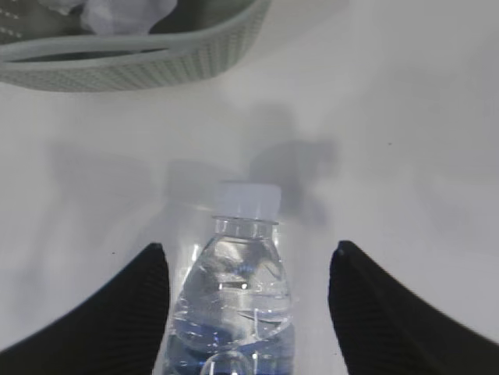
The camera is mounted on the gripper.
The paper located at (118, 16) lies to the gripper's left.
Measured along the approach axis, the fingertips are short of the paper located at (118, 16) by 3.9 inches.
